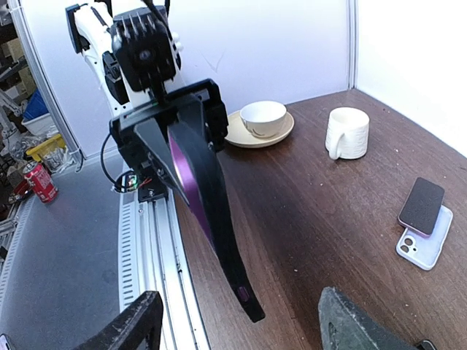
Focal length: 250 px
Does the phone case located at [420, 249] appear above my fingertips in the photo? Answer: Yes.
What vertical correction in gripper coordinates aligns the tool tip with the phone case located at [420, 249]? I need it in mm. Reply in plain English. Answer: In the end effector's frame, the vertical correction needed to align with the phone case located at [420, 249] is 154 millimeters down.
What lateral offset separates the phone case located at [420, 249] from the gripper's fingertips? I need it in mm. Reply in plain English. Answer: To be in line with the phone case located at [420, 249], the fingertips should slide 299 millimeters to the right.
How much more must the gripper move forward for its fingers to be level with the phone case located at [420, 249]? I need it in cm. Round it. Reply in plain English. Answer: The approach-axis offset between the TCP and the phone case located at [420, 249] is 18 centimeters.
